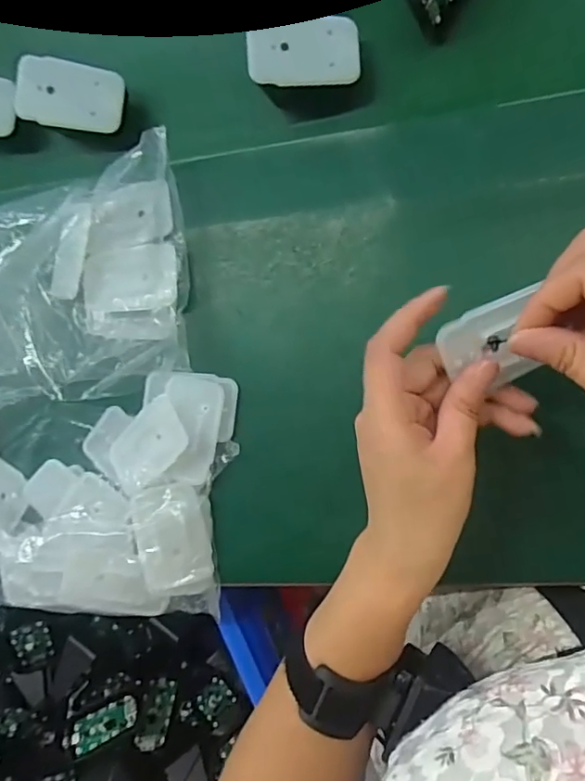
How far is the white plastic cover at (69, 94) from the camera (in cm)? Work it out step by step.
Opposite edges: (15, 88), (124, 104)
Actual size: about 7.5 cm
Size in pixels = sqrt((124 - 15)^2 + (104 - 88)^2) = 110 px
Focal length: about 530 px
Depth = focal length * actual size / size in pixels = 530 * 7.5 / 110 = 36.1 cm
